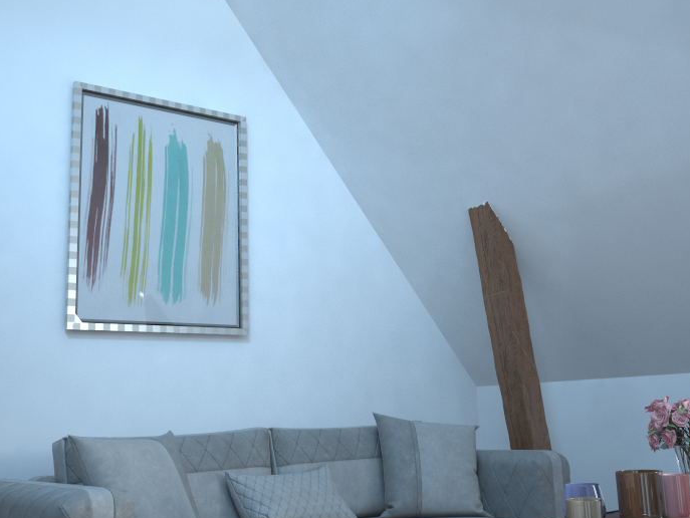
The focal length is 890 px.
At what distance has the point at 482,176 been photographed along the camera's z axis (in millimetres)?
4581

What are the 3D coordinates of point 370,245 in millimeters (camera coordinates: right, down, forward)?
(150, -82, 5309)

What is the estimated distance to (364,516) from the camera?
411 centimetres

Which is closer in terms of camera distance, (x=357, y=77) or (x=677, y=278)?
(x=677, y=278)

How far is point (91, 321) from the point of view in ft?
13.5

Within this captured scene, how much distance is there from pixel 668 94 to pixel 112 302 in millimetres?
2646

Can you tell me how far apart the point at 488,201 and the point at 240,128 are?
4.55ft

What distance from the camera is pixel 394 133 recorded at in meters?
4.76

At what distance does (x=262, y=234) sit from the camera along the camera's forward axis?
15.8 feet

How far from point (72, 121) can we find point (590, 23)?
2.40 m

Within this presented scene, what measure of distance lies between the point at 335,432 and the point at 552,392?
5.35ft

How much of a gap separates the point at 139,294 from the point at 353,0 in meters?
1.78

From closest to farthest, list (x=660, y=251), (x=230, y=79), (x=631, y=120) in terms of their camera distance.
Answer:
(x=631, y=120) < (x=660, y=251) < (x=230, y=79)

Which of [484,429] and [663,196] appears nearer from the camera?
[663,196]

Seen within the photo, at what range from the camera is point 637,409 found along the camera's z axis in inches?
188

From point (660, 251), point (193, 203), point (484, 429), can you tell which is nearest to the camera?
point (660, 251)

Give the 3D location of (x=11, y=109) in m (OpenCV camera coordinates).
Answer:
(-1.52, -0.68, 4.06)

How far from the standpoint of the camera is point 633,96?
380 centimetres

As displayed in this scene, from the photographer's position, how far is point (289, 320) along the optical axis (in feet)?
15.9

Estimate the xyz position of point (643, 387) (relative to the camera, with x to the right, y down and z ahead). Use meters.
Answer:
(1.59, 0.69, 4.77)

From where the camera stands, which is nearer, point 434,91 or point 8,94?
point 8,94

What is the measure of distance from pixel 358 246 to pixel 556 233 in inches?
48.8

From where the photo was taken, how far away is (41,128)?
13.6 ft
